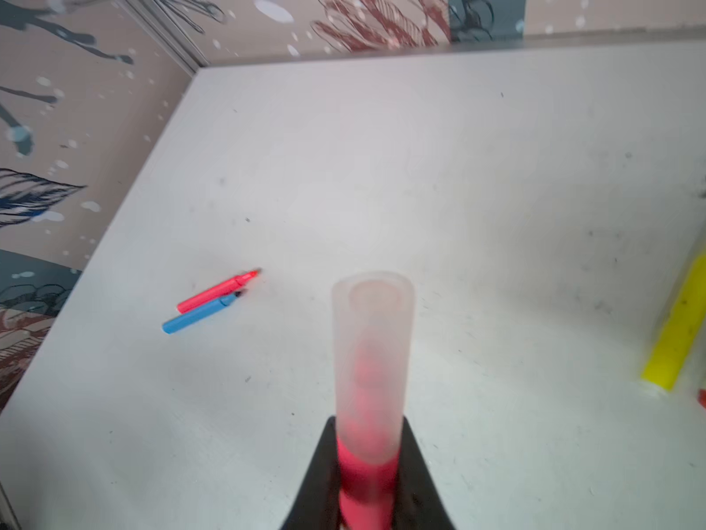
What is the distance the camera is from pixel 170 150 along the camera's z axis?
55.4 cm

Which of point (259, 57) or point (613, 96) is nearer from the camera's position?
point (613, 96)

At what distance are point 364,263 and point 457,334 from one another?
0.114 m

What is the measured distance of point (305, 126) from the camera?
42.1cm

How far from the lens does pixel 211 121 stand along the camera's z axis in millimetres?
529

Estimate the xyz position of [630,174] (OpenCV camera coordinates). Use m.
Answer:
(0.230, -0.070, 0.232)

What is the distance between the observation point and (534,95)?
0.950 ft

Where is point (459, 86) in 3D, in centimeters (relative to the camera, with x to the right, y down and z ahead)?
(12.3, -19.2, 33.2)

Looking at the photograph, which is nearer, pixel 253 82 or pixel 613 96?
pixel 613 96

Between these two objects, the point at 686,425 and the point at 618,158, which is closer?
the point at 686,425

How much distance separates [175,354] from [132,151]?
44.7 cm

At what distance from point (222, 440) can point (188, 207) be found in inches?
12.64

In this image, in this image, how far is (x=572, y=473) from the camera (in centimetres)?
19.5

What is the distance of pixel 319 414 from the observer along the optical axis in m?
0.283

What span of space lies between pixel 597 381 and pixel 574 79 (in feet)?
0.862

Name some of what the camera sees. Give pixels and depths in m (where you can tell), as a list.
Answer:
- red pen (215, 291): 0.373 m
- translucent cap (371, 349)
- blue pen (199, 315): 0.377 m

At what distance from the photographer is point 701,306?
0.181 m

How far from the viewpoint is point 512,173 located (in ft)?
0.902
